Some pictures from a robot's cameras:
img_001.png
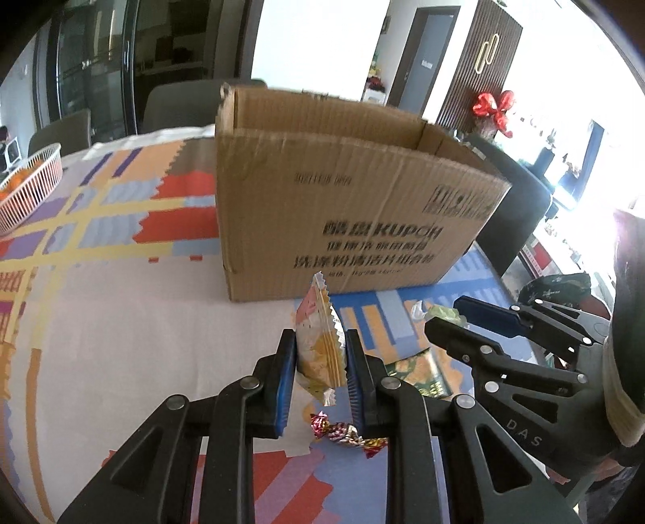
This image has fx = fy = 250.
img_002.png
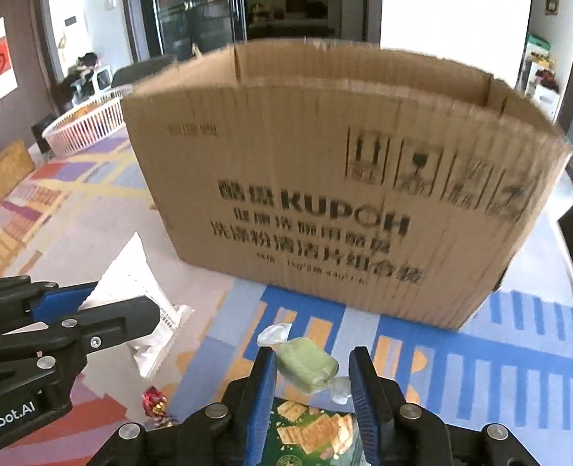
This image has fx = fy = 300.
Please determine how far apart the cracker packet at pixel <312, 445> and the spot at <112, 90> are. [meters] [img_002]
Approx. 0.843 m.
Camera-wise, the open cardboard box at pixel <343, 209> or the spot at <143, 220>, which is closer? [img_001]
The open cardboard box at pixel <343, 209>.
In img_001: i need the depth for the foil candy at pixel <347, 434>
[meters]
Approx. 0.142 m.
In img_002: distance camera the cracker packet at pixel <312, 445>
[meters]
Approx. 0.120 m.
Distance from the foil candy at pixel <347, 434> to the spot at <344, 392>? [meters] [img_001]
Approx. 0.039 m.
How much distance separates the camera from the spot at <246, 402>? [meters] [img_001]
Approx. 0.067 m.
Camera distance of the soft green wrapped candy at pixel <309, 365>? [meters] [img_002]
Approx. 0.107 m.
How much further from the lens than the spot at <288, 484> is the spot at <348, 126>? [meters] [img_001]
Approx. 0.108 m.
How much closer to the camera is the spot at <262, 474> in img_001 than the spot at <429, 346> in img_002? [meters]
0.035 m.
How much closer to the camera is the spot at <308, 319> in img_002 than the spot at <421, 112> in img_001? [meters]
1.875 m.
